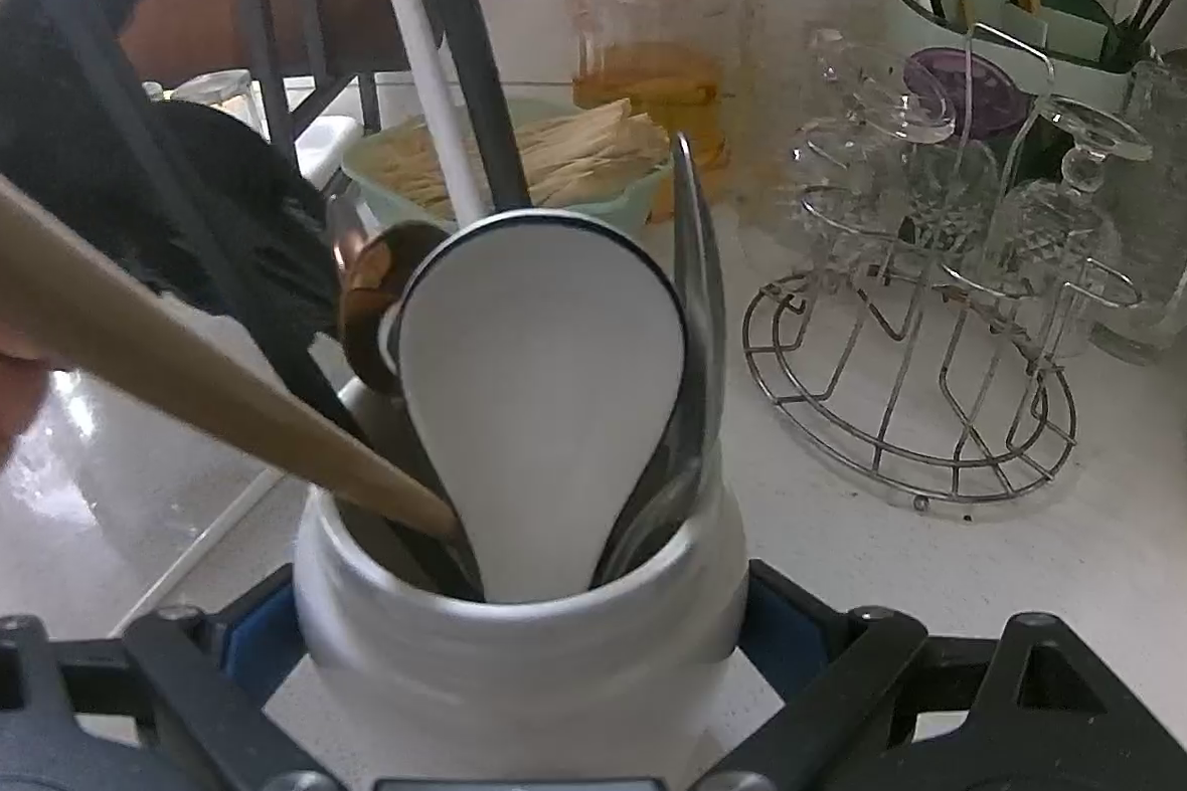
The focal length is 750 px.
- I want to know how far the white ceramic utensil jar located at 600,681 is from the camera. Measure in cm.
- The depth is 9.1 cm.
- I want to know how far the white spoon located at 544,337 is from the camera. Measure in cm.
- The depth is 9.6 cm.
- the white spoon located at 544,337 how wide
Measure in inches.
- Somewhere near 1.5 in.
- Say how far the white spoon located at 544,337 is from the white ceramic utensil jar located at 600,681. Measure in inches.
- I get 1.8 in.
